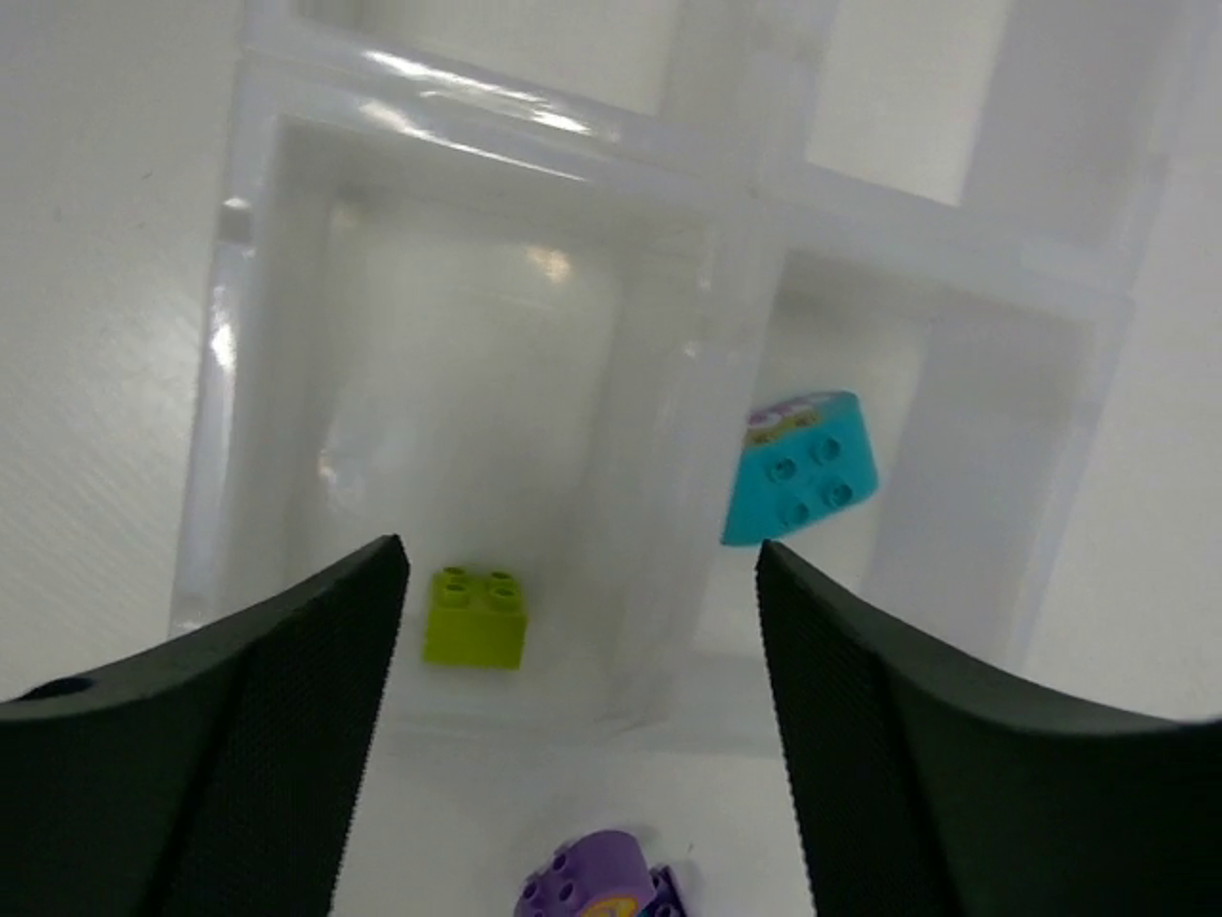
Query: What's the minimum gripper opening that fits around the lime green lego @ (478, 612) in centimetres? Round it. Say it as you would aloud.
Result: Three centimetres.
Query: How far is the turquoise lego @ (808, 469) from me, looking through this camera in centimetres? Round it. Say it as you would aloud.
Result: Twenty-four centimetres.
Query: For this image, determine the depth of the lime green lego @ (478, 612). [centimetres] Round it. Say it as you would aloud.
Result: Twenty-four centimetres.
